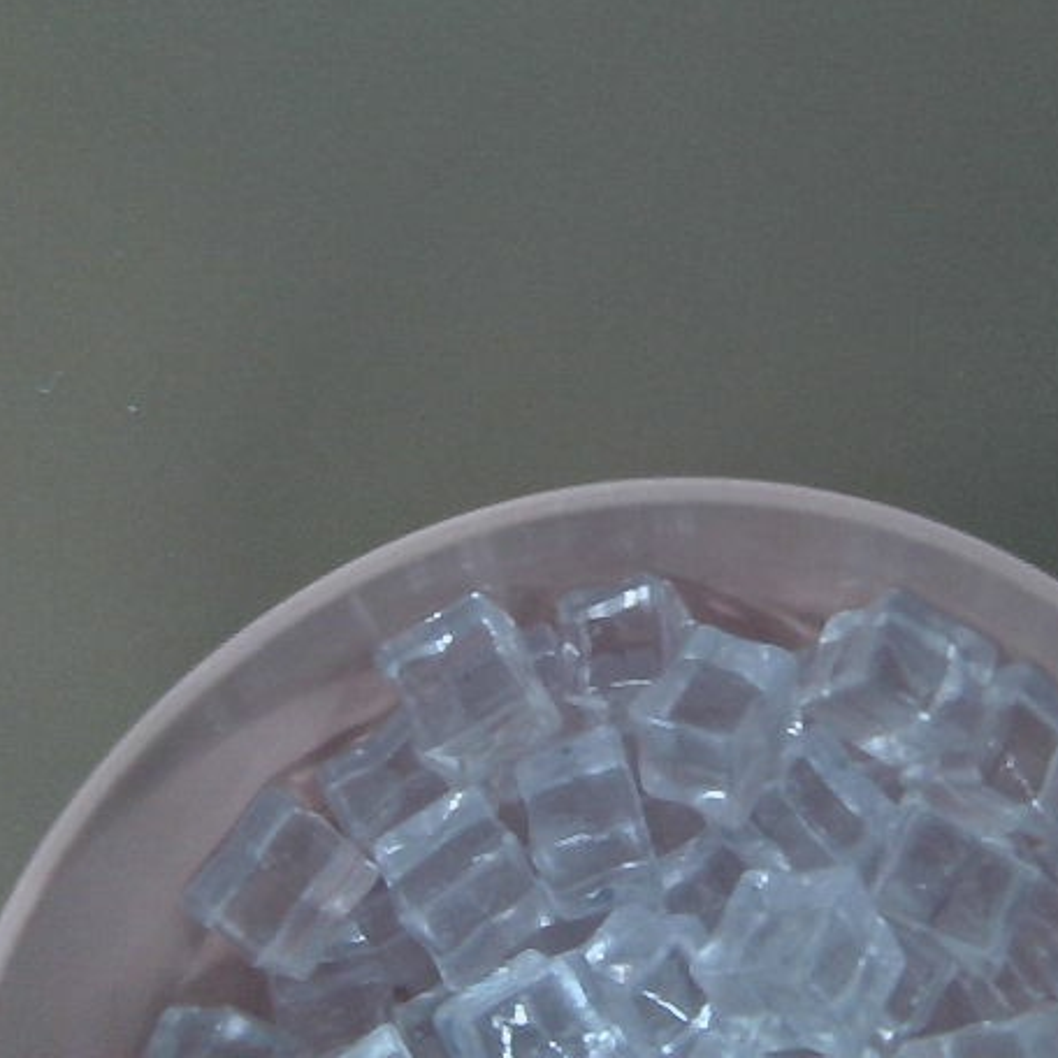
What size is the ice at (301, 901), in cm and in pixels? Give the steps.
Physical size: about 2.7 cm
Opposite edges: (223, 841), (345, 935)
Size in the image = sqrt((345 - 223)^2 + (935 - 841)^2) = 154 px
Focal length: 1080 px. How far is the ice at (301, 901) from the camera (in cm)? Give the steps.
Depth = focal length * physical size / size in the image = 1080 * 2.7 / 154 = 18.9 cm
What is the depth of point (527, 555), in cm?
17.0
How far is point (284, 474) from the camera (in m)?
0.245
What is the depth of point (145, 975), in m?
0.178
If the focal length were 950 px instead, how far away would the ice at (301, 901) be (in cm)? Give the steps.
Depth = focal length * physical size / size in the image = 950 * 2.7 / 154 = 16.7 cm
